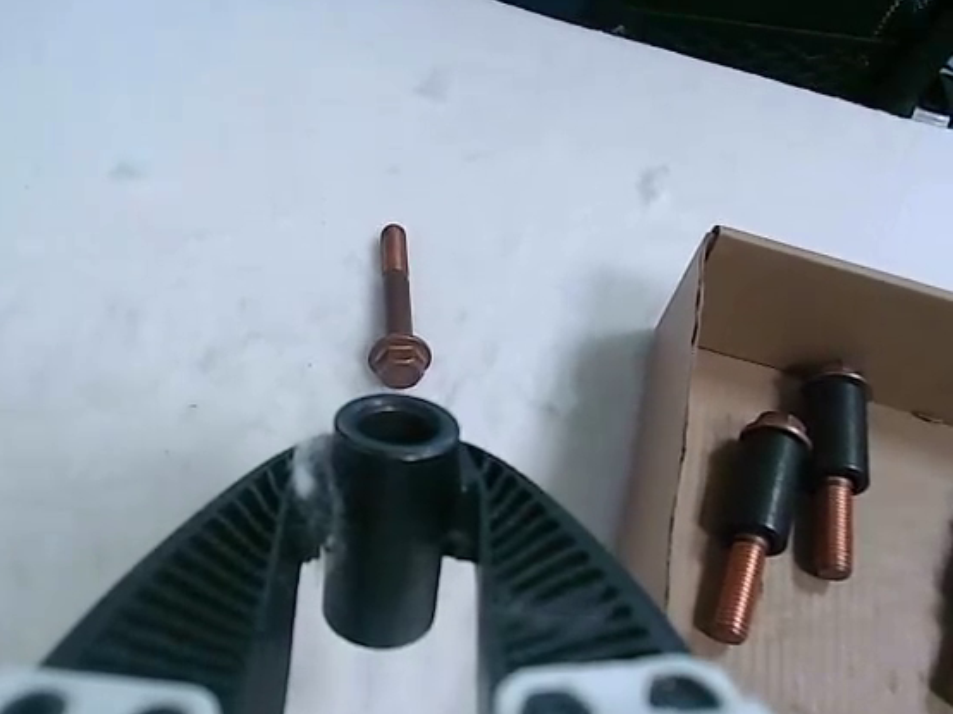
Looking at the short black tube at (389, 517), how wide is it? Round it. 2 cm
